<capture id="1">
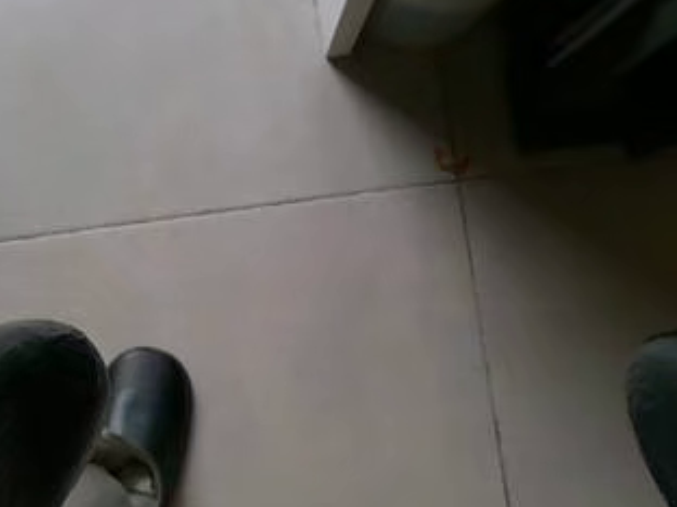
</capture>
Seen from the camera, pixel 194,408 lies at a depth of 64.9 centimeters.
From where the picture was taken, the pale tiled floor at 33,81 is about 65.4 centimeters away.
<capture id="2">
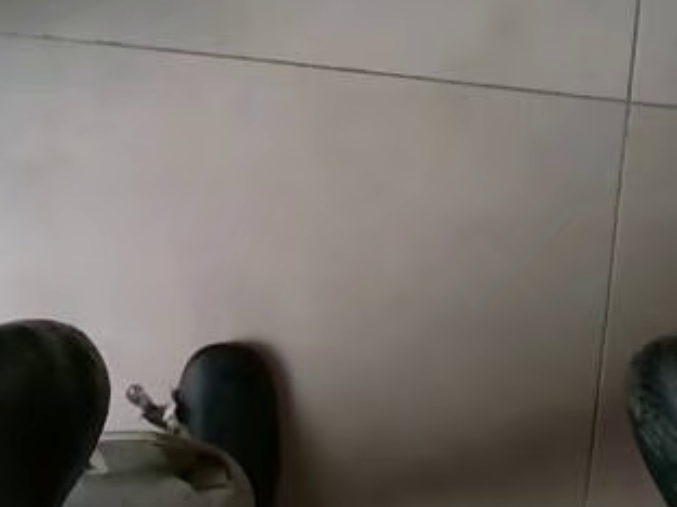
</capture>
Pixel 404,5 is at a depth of 67.4 centimeters.
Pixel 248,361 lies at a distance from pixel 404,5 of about 29.4 centimeters.
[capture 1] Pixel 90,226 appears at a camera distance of 65.2 centimeters.
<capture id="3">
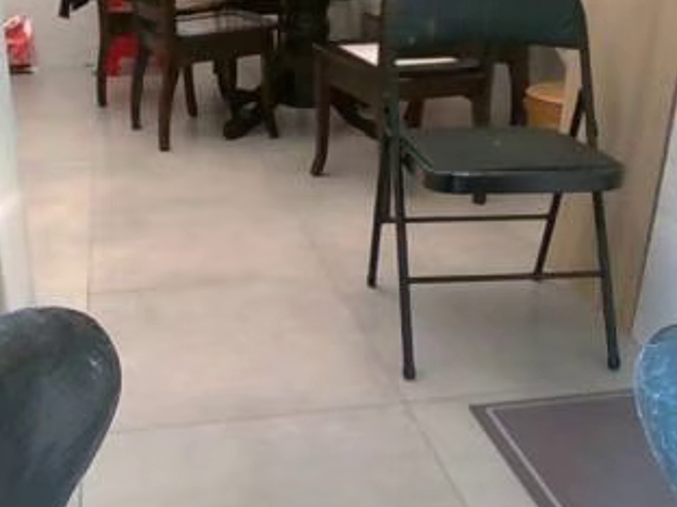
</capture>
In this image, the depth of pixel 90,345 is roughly 9.9 centimeters.
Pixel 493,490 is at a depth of 134.7 centimeters.
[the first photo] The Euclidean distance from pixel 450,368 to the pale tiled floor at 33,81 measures 38.3 centimeters.
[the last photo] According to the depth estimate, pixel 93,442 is 10.2 centimeters from the camera.
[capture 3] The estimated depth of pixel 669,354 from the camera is 9.6 centimeters.
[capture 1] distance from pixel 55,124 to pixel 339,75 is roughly 21.8 centimeters
